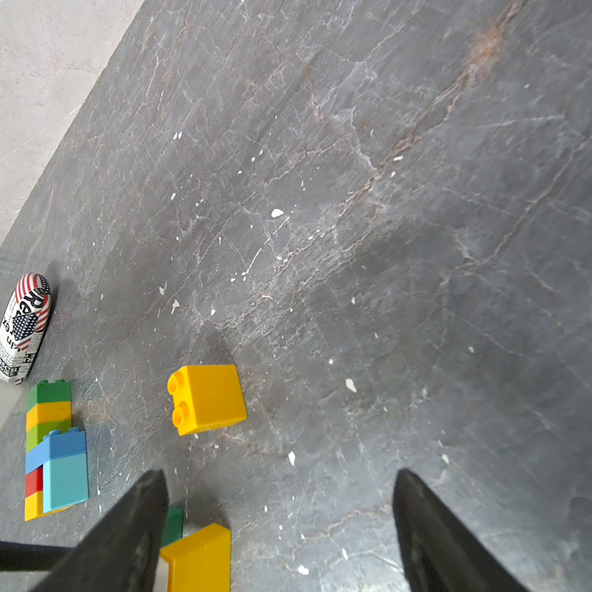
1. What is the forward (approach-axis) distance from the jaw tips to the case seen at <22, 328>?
Approx. 282 millimeters.
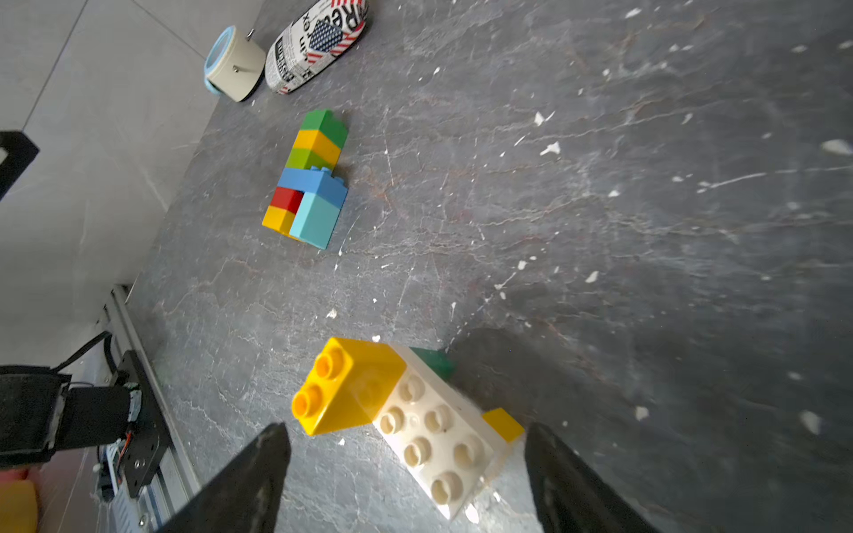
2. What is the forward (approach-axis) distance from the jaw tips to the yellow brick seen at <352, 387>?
Approx. 18 millimeters.
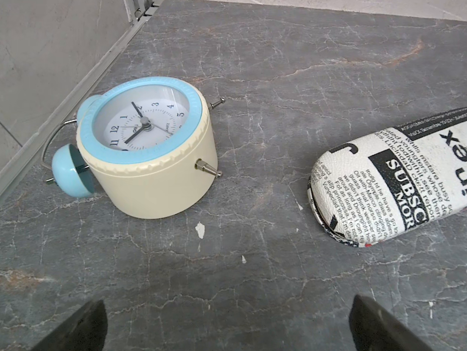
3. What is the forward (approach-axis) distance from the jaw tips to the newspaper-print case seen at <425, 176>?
Approx. 69 millimeters.
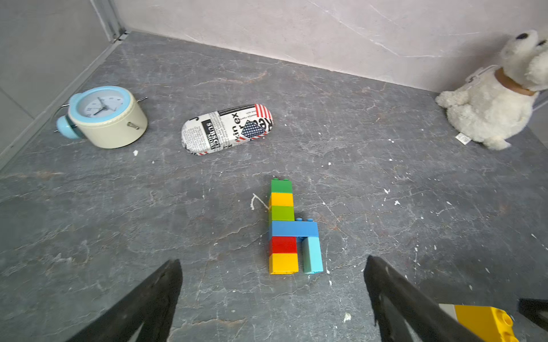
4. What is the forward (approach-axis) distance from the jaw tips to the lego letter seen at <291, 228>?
Approx. 129 millimeters.
